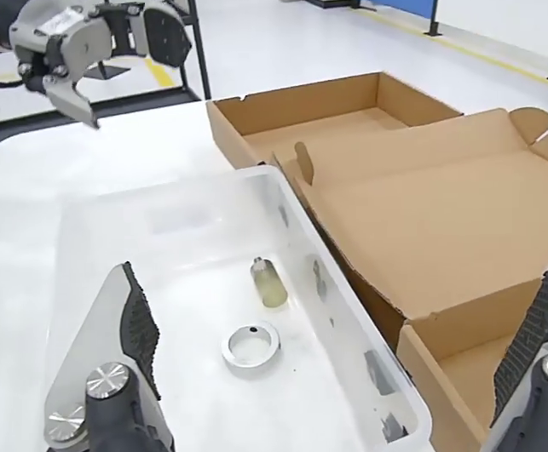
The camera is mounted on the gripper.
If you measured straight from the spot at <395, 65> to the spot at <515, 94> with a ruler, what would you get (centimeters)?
88.1 cm
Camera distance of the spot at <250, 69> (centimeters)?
291.9 cm
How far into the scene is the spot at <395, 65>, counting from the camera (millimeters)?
2899 mm
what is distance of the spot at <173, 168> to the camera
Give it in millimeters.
617 mm
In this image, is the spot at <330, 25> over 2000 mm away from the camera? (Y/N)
Y
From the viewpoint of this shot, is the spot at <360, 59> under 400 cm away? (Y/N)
Y
